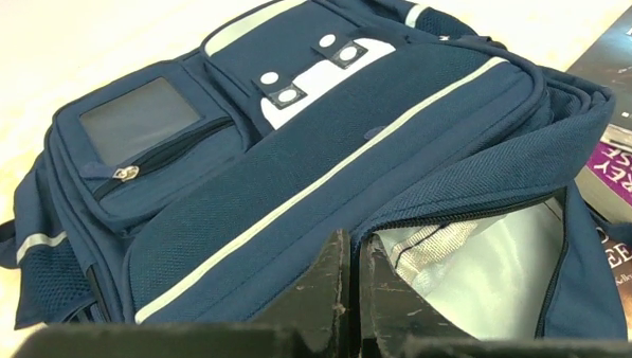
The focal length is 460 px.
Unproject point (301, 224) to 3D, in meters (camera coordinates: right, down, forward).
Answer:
(-0.006, 0.021, 0.210)

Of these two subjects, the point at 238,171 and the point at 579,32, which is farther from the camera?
the point at 579,32

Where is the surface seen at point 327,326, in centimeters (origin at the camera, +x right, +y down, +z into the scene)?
(0.2, 2.5, 7.7)

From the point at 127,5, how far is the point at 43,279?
0.332m

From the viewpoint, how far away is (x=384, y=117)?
0.270 metres

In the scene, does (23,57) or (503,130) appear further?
(23,57)

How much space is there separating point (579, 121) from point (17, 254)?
14.78 inches

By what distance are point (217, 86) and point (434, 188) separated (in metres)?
0.275

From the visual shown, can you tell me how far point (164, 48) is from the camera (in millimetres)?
534

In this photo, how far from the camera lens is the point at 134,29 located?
1.820 ft

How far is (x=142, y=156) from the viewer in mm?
348

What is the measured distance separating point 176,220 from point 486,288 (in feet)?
0.634

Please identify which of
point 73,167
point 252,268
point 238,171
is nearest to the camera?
point 252,268

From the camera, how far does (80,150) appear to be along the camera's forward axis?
36.3cm

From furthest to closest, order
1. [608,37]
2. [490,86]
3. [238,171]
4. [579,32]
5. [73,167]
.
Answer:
[579,32] > [608,37] > [73,167] > [238,171] > [490,86]

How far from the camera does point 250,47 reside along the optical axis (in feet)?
1.366

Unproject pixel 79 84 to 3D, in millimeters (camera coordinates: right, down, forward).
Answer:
(-256, -103, 520)

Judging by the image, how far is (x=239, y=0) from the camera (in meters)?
0.565

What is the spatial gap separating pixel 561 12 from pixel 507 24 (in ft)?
0.211

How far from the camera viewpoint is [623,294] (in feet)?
1.011

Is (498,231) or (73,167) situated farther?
(73,167)

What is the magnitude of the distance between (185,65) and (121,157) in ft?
0.381

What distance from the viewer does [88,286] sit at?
12.89 inches
